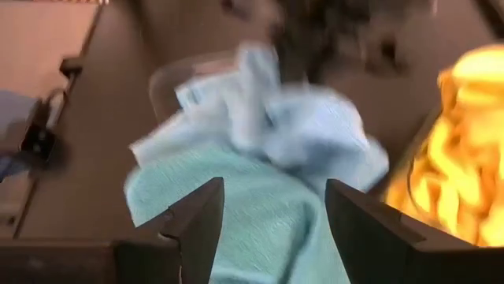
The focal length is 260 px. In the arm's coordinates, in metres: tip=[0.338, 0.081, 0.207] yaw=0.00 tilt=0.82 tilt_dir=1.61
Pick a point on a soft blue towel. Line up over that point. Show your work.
Soft blue towel: at (263, 134)
Spot straight below the gripper: (273, 220)
Offset right in the image ≈ -0.005 m
Offset up in the image ≈ 0.068 m
Image right, in the arm's axes = (cos(yaw), sin(yaw)) = (cos(0.00), sin(0.00)) = (1.000, 0.000)
Image up, in the arm's axes = (-sin(yaw), cos(yaw)) = (0.000, 1.000)
Move = offset right · image right + offset up · image up = -0.005 · (1.000, 0.000) + 0.068 · (0.000, 1.000) = (-0.005, 0.068) m
Goal = tip + move = (0.338, 0.081) + (-0.005, 0.068) = (0.333, 0.149) m
Distance to move = √((-0.005)² + 0.068²) = 0.068 m
Already lined up (within 0.02 m)? 0.068 ≥ 0.02, so no
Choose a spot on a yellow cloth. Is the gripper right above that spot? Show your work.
Yellow cloth: at (455, 200)
Spot straight below the gripper: (273, 220)
Offset right in the image ≈ 0.174 m
Offset up in the image ≈ 0.026 m
Image right, in the arm's axes = (cos(yaw), sin(yaw)) = (cos(0.00), sin(0.00)) = (1.000, 0.000)
Image up, in the arm's axes = (-sin(yaw), cos(yaw)) = (0.000, 1.000)
Move = offset right · image right + offset up · image up = 0.174 · (1.000, 0.000) + 0.026 · (0.000, 1.000) = (0.174, 0.026) m
Goal = tip + move = (0.338, 0.081) + (0.174, 0.026) = (0.512, 0.107) m
Distance to move = √(0.174² + 0.026²) = 0.176 m
Lined up (within 0.02 m)? 0.176 ≥ 0.02, so no
